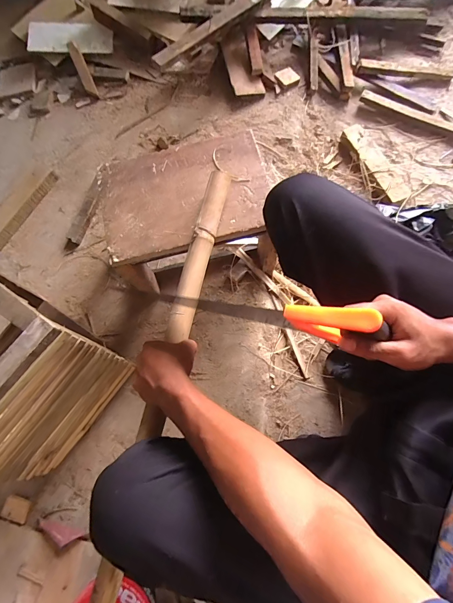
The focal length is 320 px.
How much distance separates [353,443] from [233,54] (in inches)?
41.88

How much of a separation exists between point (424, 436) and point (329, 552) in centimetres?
17.7

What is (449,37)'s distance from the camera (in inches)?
39.75

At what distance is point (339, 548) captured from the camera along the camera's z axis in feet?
0.712

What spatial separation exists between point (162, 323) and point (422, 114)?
930 millimetres

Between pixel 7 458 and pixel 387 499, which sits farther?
pixel 7 458

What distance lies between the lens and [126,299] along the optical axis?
79.2 cm

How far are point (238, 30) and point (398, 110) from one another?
502 millimetres

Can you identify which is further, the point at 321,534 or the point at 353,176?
the point at 353,176

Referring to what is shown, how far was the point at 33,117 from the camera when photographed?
0.999 meters

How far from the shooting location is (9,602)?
24.78 inches

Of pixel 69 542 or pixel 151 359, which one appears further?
pixel 69 542

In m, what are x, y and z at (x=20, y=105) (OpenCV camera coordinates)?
(-0.659, -0.626, 1.020)

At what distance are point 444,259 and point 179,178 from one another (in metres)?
0.464

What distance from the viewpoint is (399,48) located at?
98.3cm

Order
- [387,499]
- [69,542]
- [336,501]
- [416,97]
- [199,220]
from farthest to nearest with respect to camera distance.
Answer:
[416,97] → [69,542] → [199,220] → [387,499] → [336,501]

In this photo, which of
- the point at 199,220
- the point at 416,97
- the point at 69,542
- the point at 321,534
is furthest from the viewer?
the point at 416,97

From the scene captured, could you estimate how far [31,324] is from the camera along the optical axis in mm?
437

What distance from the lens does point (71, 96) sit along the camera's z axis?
101.4 cm

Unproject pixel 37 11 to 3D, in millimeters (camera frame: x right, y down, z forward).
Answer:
(-637, -979, 1077)

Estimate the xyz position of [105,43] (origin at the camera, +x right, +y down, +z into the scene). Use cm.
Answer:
(-38.2, -81.5, 100.7)

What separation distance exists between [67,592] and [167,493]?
489 millimetres

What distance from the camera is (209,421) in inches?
13.93
